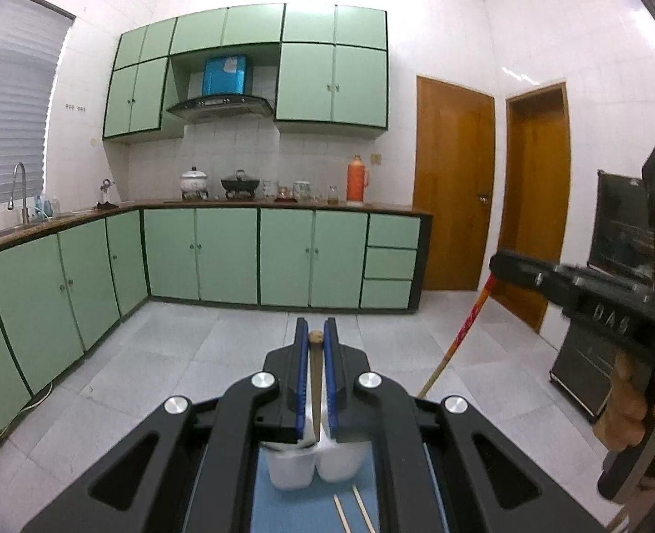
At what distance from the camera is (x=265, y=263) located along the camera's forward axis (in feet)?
6.280

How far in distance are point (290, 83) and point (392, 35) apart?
126.1 cm

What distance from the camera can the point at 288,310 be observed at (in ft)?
6.674

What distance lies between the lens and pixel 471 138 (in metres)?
2.224

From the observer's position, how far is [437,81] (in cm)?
204.5

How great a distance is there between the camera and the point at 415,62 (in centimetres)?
198.5

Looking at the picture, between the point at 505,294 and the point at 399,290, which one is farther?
the point at 505,294

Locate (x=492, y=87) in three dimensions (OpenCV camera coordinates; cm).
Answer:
(171.9, -180.2, 205.6)

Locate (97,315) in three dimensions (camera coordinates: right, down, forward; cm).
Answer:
(-137.6, 30.7, 123.8)

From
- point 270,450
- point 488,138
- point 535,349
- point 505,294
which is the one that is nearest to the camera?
point 270,450

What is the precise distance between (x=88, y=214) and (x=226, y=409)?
5.843ft

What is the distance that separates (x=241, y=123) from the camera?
2.106m

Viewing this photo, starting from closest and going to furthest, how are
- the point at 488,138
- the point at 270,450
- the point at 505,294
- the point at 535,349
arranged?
the point at 270,450 → the point at 535,349 → the point at 488,138 → the point at 505,294

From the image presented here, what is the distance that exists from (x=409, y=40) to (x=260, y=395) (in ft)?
9.641

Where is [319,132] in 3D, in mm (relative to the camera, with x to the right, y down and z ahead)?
(-57, -1088, 2085)

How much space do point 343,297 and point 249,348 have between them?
77.9 cm

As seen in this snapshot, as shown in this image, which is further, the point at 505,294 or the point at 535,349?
the point at 505,294

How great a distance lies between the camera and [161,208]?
174.5 cm

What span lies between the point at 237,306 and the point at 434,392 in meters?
1.496

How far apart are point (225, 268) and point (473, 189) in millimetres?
2328

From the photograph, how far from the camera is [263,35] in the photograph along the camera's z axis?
1.486 meters

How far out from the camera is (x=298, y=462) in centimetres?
29.7
